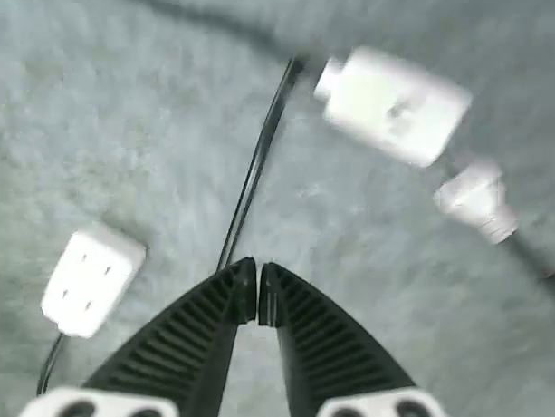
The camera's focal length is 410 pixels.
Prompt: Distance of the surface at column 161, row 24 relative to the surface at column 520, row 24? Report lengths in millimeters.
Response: It comes to 150 mm.

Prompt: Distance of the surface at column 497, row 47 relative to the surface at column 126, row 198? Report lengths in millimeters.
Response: It comes to 179 mm.

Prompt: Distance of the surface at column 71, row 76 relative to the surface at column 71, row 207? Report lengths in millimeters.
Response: It comes to 61 mm.

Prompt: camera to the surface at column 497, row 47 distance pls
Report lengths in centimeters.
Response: Approximately 16.9 cm.

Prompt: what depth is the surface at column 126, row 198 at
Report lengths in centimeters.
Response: 19.9 cm, roughly.

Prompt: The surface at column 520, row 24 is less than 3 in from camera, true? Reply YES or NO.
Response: NO.

